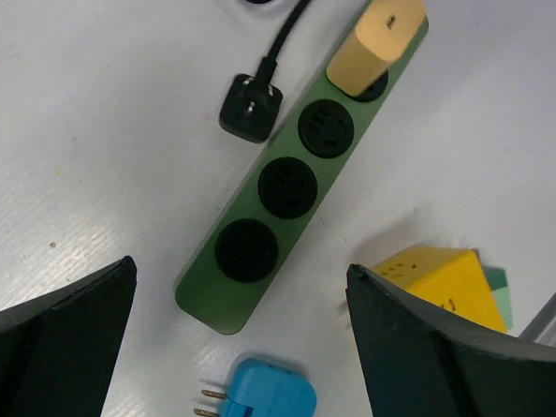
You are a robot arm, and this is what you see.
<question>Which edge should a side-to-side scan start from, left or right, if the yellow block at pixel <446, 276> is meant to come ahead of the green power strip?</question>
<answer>right</answer>
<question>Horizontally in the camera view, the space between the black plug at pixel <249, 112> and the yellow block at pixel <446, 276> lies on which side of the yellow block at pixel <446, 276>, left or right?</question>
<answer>left</answer>
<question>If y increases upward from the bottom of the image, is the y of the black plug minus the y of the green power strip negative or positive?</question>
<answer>positive</answer>
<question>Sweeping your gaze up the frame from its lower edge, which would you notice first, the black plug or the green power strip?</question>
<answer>the green power strip</answer>
